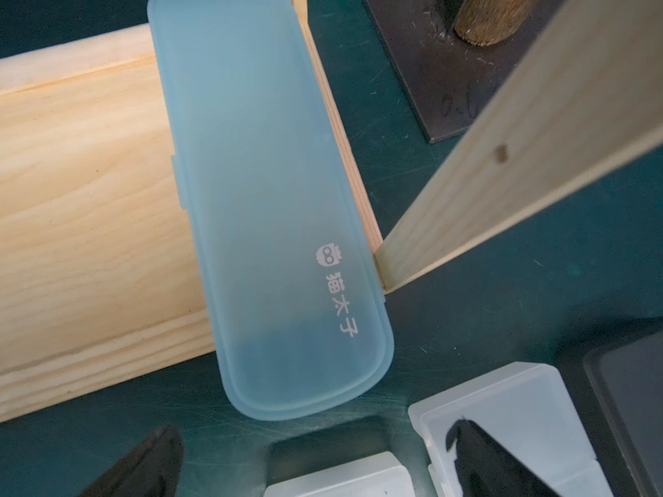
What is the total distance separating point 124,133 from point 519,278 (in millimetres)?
238

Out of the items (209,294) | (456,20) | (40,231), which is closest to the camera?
(209,294)

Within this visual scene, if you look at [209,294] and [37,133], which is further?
[37,133]

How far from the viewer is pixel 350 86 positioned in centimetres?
18.6

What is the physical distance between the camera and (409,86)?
18.6 centimetres

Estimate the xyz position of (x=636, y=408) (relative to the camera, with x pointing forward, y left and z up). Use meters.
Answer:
(0.135, -0.145, -0.071)

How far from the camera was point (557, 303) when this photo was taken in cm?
16.4

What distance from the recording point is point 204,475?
0.13 m

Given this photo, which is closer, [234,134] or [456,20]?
[234,134]

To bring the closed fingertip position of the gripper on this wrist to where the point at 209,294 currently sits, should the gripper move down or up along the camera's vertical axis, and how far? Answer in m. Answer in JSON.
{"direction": "up", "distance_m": 0.036}

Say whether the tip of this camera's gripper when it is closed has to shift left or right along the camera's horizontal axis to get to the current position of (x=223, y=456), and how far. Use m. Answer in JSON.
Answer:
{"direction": "left", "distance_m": 0.051}

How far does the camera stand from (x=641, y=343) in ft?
0.46

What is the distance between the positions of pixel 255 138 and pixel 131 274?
0.09 m

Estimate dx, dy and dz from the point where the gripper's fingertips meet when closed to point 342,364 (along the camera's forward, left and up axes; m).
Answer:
(0.019, -0.008, 0.010)

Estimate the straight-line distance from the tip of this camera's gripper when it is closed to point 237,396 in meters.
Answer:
0.04

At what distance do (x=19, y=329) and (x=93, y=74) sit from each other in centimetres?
13.4

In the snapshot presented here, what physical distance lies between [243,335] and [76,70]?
17.5 cm

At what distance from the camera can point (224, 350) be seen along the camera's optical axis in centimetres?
11.2

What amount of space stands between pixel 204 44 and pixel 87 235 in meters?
0.11

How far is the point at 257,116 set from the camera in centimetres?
13.9

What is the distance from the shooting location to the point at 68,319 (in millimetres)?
131

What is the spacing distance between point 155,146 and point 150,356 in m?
0.10

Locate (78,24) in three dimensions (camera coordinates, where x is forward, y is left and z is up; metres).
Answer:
(0.185, 0.169, 0.141)

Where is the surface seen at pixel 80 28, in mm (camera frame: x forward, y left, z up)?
(185, 168, 138)

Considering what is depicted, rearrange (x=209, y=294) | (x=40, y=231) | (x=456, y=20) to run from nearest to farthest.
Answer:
1. (x=209, y=294)
2. (x=40, y=231)
3. (x=456, y=20)

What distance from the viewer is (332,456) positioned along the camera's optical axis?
5.49 inches
